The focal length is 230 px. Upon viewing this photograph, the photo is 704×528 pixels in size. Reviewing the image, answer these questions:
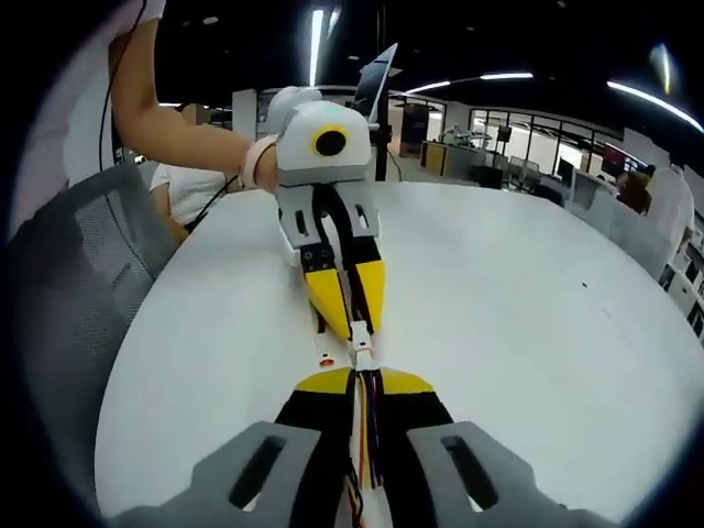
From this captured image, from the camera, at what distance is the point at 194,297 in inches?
7.65

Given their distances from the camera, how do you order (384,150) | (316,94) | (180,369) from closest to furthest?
(180,369), (316,94), (384,150)

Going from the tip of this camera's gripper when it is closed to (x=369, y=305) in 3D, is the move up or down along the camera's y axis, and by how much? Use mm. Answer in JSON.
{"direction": "up", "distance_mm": 30}

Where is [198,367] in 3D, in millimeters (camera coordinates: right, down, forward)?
(-122, 76, 132)

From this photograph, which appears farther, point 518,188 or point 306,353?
point 518,188

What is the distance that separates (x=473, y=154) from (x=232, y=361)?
561.2cm

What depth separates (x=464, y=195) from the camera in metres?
0.56

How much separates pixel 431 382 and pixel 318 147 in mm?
185

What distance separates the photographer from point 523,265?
272 mm

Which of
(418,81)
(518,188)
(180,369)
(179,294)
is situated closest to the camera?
(180,369)

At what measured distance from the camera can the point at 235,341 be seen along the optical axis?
159 millimetres

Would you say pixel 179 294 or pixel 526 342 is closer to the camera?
pixel 526 342

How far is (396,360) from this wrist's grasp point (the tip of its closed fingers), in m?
0.03

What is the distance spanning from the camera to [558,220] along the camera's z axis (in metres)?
0.50

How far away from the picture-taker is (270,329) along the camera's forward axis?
0.570 feet

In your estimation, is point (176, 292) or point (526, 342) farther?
point (176, 292)

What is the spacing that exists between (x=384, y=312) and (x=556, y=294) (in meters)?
0.23

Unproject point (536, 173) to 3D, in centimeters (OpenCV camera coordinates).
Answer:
(388.5, -209.1, 372.7)

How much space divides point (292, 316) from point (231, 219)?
0.898ft

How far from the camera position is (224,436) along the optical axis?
0.10m

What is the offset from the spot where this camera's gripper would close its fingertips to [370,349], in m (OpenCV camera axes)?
(-0.005, -0.003, 0.014)

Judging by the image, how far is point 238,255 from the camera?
26.3cm

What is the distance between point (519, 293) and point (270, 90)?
6274 mm

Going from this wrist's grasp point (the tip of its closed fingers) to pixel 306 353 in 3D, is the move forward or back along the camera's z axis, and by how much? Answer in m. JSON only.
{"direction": "forward", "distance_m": 0.030}

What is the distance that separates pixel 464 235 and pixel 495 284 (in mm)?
123

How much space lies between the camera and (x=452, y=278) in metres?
0.24

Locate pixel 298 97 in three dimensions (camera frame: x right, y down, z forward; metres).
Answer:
(-0.050, -0.138, 0.146)
